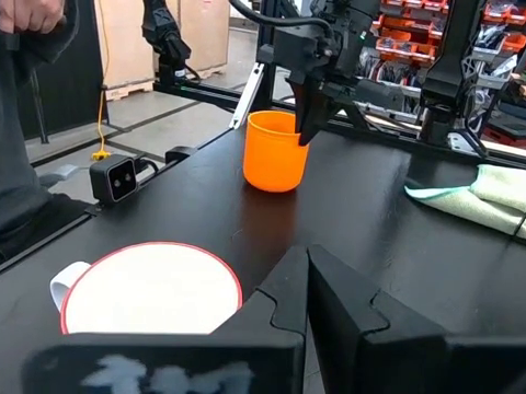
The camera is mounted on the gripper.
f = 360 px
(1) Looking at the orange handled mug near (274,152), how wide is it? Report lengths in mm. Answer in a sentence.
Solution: My estimate is 79 mm.
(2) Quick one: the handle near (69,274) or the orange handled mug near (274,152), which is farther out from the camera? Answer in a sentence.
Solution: That would be the orange handled mug.
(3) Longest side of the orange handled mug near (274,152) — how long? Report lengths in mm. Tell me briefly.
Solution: Roughly 111 mm at its longest.
